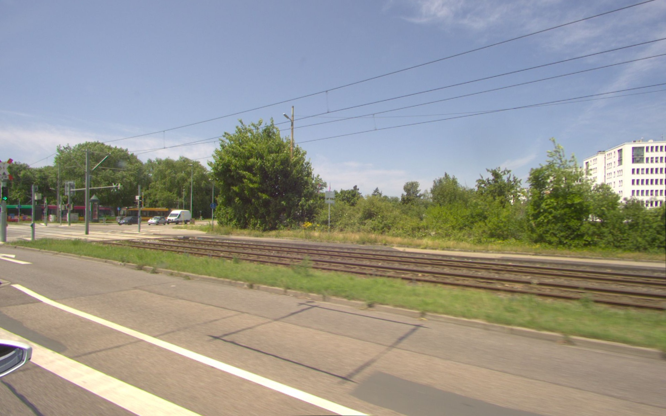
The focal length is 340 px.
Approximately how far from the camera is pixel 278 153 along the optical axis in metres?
30.1

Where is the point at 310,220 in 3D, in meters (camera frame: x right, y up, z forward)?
(-2.26, -0.59, 33.75)

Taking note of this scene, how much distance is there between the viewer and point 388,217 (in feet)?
83.2

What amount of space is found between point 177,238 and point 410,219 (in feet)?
57.2

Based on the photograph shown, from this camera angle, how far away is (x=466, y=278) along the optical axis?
396 inches

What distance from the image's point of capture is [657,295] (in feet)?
25.0

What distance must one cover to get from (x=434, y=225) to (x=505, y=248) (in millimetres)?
5895

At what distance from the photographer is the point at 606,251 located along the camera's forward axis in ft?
55.1

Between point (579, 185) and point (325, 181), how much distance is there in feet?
62.6

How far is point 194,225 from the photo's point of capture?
4016 cm

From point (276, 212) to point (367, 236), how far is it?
10499mm

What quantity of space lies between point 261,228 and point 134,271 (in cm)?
2246

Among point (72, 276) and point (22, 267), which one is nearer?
point (72, 276)

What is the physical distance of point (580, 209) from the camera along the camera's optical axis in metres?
17.6

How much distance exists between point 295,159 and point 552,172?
19338 millimetres

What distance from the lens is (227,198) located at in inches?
1398

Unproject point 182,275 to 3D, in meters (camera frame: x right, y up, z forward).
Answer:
(-4.14, -1.59, 9.32)

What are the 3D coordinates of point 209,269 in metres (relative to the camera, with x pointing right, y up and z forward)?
(-3.47, -1.49, 9.52)

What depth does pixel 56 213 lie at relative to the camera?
212 feet

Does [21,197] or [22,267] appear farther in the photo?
[21,197]

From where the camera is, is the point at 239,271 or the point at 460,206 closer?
the point at 239,271

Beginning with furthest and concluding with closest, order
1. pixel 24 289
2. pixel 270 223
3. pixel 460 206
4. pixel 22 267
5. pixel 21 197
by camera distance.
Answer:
pixel 21 197 > pixel 270 223 > pixel 460 206 > pixel 22 267 > pixel 24 289

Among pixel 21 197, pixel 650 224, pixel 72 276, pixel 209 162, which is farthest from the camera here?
pixel 21 197
